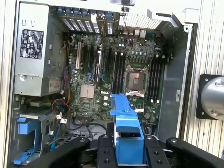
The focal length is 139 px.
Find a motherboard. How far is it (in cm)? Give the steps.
Pixel: (115, 70)
Edge pixels: (70, 71), (161, 79)
Size in the image = sqrt((161 - 70)^2 + (79 - 71)^2) = 91 px
Actual size: about 30.9 cm
Distance from the camera = focal length * actual size / size in the image = 139 * 30.9 / 91 = 47.2 cm
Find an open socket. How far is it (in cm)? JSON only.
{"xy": [135, 78], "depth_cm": 47.0}
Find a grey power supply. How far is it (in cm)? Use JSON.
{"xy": [33, 52], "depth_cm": 32.0}
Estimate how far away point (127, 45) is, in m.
0.464
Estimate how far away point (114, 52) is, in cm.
46.4
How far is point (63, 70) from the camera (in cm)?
44.4
